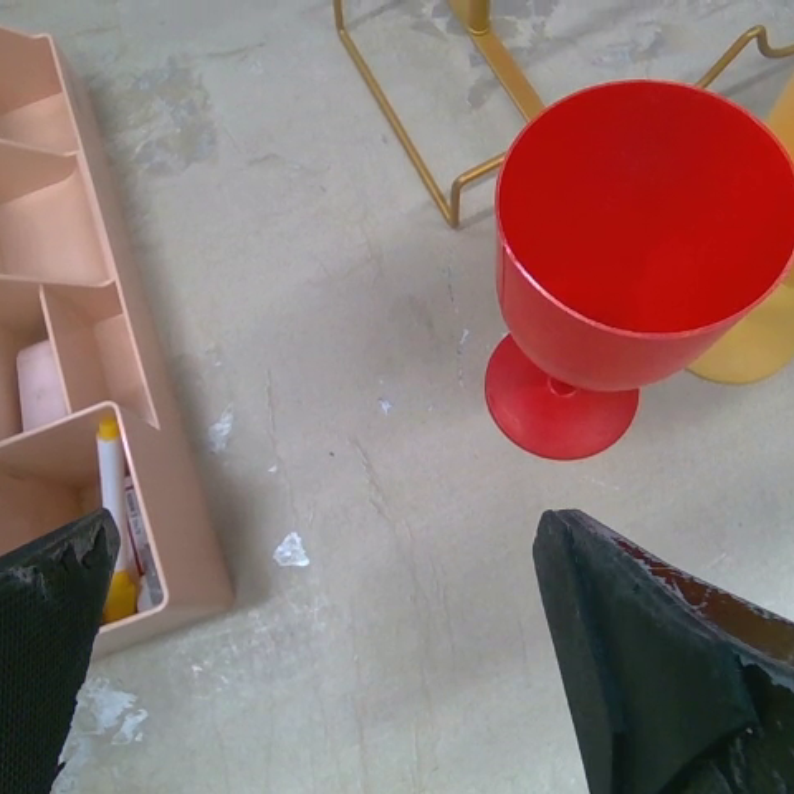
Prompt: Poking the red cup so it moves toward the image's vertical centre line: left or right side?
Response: right

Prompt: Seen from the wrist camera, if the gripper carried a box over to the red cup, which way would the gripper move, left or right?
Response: right

